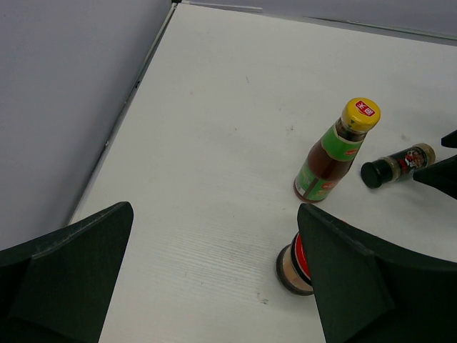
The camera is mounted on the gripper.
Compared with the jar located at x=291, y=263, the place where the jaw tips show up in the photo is higher.
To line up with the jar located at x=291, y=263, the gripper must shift right.
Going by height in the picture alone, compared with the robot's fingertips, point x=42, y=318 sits lower.
